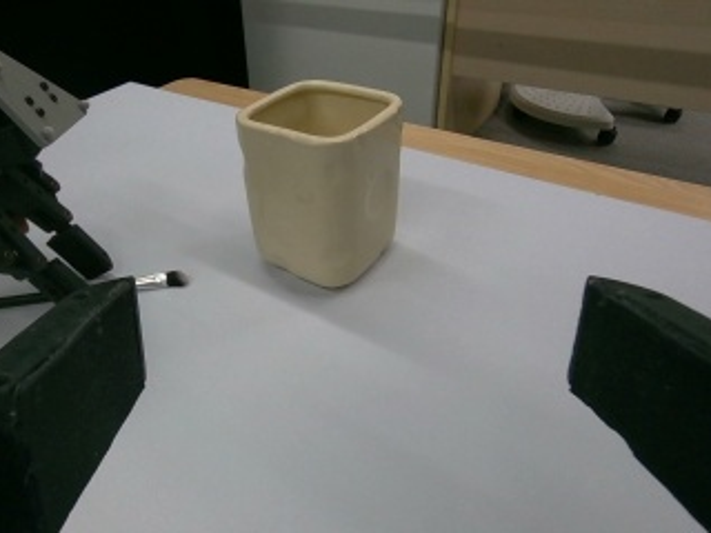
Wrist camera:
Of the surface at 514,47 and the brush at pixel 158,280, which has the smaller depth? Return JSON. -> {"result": "brush at pixel 158,280"}
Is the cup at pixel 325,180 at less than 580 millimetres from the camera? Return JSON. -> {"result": true}
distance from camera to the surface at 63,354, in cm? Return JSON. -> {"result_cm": 6.4}
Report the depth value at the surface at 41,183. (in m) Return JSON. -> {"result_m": 0.295}
